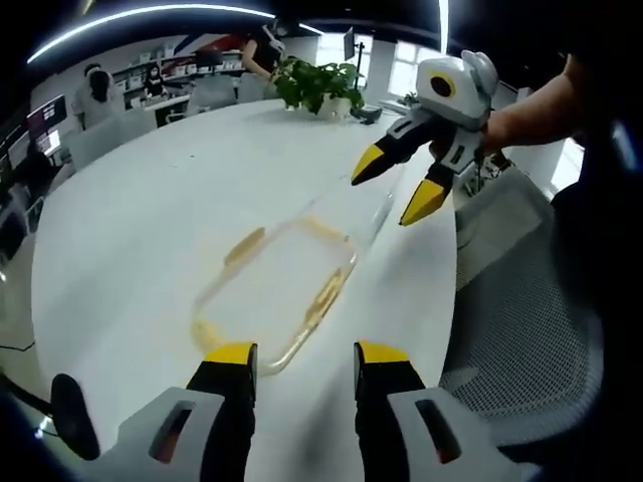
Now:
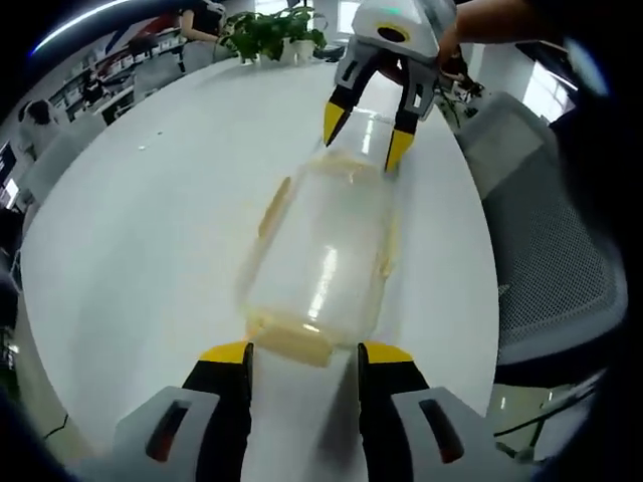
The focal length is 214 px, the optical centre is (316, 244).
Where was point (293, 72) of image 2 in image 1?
[327, 128]
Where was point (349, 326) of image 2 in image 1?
[267, 357]
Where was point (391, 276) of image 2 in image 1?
[322, 329]
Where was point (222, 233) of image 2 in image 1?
[205, 255]
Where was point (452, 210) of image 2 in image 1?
[418, 284]
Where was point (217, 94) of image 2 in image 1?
[252, 133]
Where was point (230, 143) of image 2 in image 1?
[242, 183]
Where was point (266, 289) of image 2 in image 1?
[218, 306]
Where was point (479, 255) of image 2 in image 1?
[432, 332]
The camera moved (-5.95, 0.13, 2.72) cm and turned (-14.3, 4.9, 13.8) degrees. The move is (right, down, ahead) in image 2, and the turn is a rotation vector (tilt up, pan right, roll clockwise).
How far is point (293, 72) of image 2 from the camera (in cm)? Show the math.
Same point in image 1: (327, 128)
Lens distortion: too large to triangulate
Depth ~ 52.0 cm
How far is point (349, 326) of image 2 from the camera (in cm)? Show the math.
Same point in image 1: (267, 357)
Lens distortion: too large to triangulate
Depth ~ 14.5 cm
